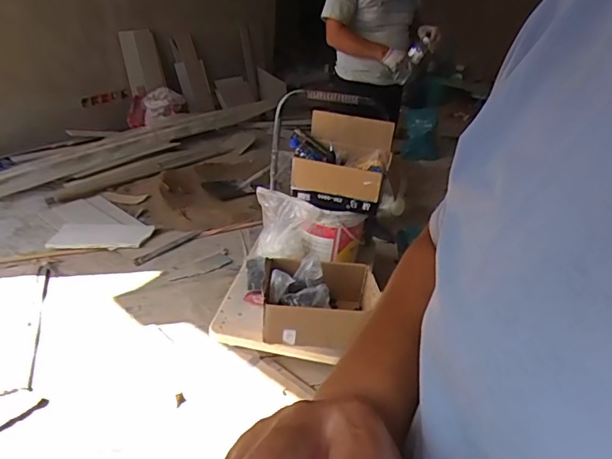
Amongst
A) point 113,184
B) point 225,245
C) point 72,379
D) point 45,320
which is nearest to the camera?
point 72,379

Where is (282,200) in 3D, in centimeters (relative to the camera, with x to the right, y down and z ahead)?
(-9.5, -11.8, 193.5)

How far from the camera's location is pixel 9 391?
1581 mm

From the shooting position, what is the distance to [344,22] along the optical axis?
2.06 m

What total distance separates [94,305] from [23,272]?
16.24 inches

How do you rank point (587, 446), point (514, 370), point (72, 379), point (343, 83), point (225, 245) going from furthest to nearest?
point (225, 245) → point (343, 83) → point (72, 379) → point (514, 370) → point (587, 446)

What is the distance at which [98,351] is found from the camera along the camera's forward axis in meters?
1.75

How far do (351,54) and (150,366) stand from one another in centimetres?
149.5

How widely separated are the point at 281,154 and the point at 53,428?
50.27 inches

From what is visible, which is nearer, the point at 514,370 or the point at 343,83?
the point at 514,370

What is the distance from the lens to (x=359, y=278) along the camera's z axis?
5.928 ft

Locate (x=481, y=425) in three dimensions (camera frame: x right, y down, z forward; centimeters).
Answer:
(7.0, 7.8, 19.0)

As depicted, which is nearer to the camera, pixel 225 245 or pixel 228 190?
pixel 225 245

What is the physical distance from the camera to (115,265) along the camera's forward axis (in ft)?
7.17

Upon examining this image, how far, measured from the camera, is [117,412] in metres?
1.56

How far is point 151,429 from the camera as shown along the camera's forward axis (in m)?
1.52

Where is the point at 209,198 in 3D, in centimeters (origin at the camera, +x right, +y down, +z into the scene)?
(-56.2, -17.9, 278.6)

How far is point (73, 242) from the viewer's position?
2241 millimetres

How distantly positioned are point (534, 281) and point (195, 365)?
1.70 m

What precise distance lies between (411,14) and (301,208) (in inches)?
41.54

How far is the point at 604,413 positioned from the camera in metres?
0.15

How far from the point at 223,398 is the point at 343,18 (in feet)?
5.27

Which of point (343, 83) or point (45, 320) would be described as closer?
point (45, 320)
